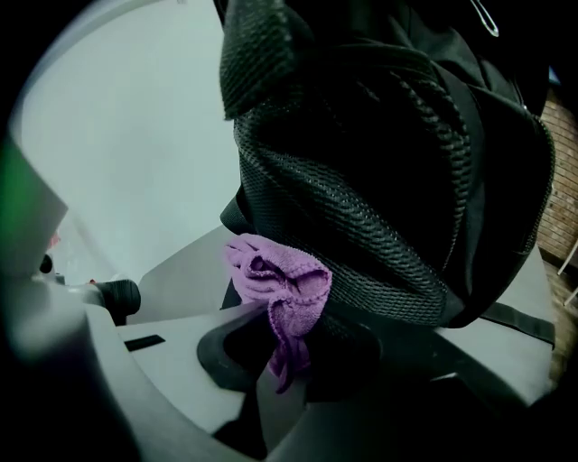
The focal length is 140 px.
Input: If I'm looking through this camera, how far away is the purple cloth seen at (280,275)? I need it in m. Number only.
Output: 0.093
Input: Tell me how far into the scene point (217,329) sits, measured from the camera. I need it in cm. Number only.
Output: 5.5
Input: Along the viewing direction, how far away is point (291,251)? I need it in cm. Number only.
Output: 9.7
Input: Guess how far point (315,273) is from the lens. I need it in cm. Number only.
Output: 8.4
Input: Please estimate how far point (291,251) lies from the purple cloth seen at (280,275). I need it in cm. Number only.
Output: 1.9
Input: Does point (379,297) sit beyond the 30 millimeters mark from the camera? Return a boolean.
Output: true
